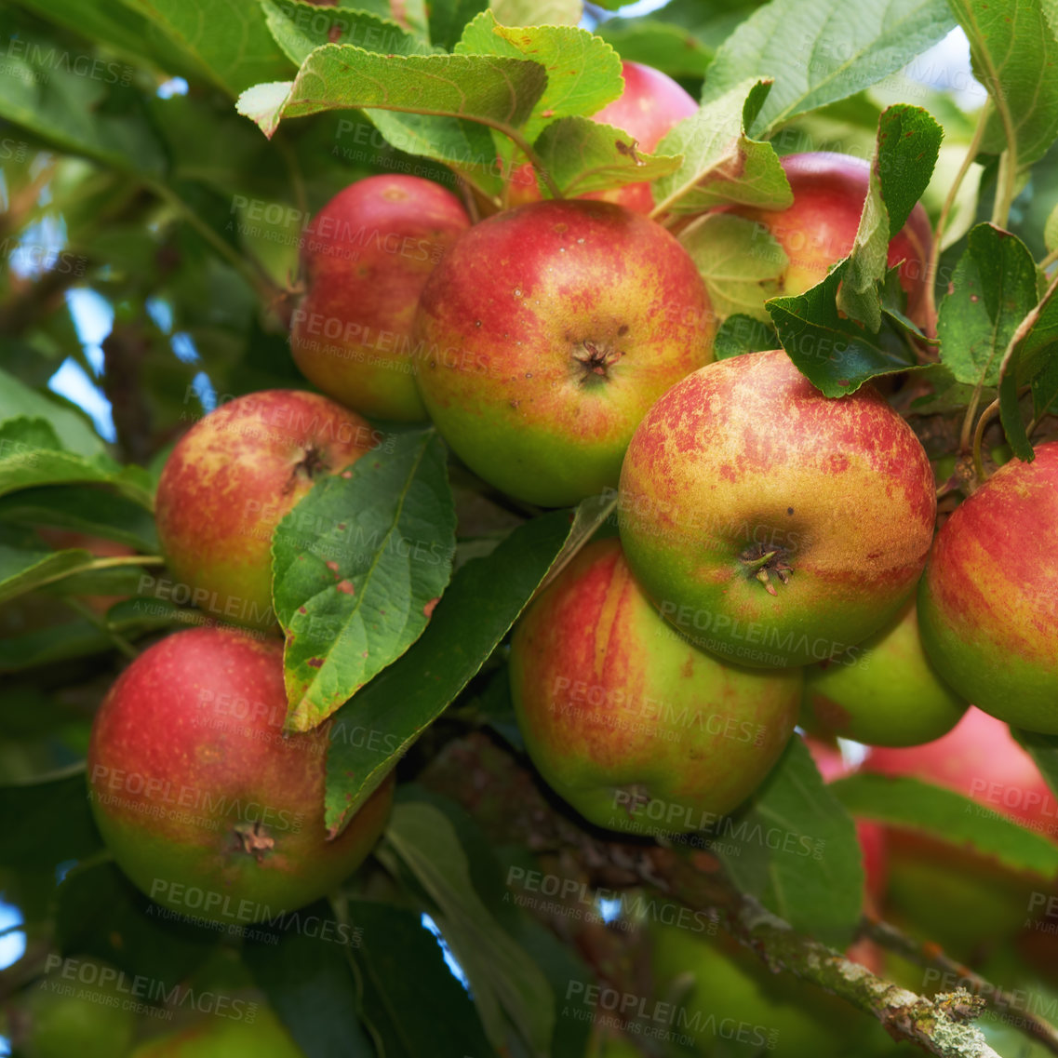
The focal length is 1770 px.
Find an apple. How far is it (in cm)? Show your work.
Location: (775, 511)
Edges: (635, 438), (916, 582)
Size in the image = √((916 − 635)² + (582 − 438)²) = 316 px
Actual size ≈ 6.5 cm
Distance = focal length × actual size / size in the image = 1770 × 6.5 / 316 = 36.4 cm
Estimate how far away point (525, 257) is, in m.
0.389
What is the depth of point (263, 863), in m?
0.419
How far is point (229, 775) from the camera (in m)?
0.412
